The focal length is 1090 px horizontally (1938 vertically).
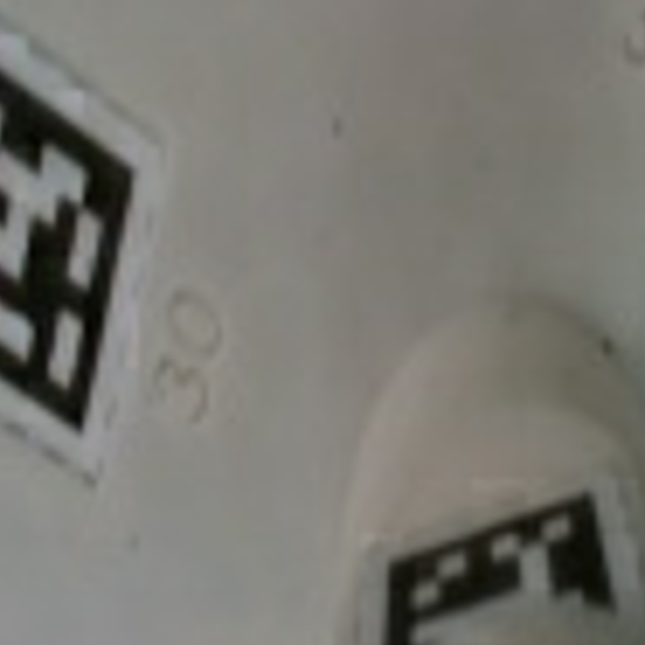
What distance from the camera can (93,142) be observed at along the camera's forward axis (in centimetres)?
13.4

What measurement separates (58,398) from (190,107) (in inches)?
1.03

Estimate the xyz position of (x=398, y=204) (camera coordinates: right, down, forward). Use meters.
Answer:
(0.009, -0.008, 0.131)

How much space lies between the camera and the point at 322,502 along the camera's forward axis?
137 millimetres

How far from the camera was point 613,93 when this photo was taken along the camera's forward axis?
127 mm

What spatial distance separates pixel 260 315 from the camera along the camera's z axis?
0.441 feet

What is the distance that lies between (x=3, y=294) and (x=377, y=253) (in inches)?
1.74

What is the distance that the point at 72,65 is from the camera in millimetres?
133

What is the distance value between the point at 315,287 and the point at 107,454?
2.8 cm

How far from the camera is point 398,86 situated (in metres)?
0.129

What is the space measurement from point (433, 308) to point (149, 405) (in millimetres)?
35

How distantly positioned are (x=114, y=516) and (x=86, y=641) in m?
0.010

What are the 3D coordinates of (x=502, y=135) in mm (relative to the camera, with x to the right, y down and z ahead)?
(21, -13, 129)

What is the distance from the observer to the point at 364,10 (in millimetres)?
129

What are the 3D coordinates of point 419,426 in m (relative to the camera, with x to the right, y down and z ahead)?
(0.010, 0.006, 0.119)

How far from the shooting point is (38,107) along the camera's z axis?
0.439 feet

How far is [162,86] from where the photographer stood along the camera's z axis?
13.2cm

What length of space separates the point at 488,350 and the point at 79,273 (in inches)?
1.92
